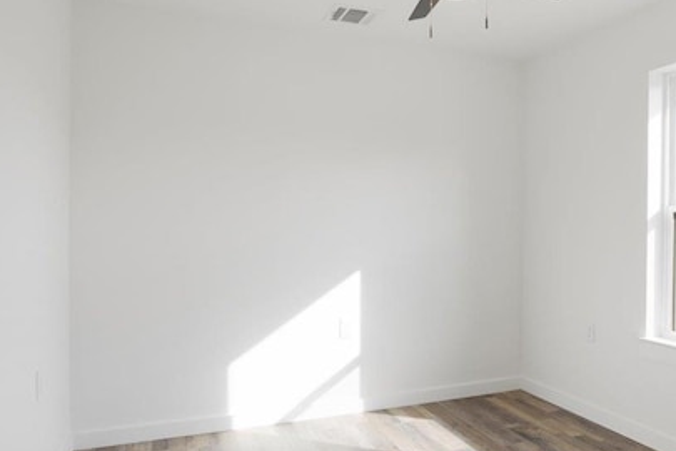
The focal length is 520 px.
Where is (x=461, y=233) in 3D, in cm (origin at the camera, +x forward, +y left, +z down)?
(385, -93, 6)

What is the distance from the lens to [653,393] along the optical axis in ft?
9.51

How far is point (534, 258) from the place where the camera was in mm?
3894

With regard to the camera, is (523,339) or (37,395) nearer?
(37,395)

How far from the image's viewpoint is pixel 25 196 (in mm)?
2064

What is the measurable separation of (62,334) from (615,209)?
3294 mm

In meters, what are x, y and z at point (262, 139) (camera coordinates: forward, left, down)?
(3.36, 0.48, -0.55)

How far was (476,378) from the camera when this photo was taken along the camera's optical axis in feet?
12.7

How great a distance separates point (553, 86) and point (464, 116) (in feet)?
2.16

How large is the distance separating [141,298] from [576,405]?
2.92 m

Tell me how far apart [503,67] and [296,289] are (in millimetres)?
2336

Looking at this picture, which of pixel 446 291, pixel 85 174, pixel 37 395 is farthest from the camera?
pixel 446 291

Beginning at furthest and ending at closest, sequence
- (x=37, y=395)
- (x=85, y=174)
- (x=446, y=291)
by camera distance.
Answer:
1. (x=446, y=291)
2. (x=85, y=174)
3. (x=37, y=395)

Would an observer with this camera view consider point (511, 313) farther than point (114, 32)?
Yes

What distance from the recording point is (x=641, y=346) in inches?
117

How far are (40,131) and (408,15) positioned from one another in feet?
7.09

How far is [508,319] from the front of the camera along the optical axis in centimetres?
398

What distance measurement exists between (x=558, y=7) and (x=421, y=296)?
2051 millimetres

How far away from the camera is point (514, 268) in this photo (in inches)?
158

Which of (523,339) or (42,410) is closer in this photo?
(42,410)

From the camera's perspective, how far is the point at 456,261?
12.6ft

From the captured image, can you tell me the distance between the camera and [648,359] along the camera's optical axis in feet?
9.62

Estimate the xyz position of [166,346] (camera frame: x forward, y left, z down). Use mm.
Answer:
(3131, 1028, 730)
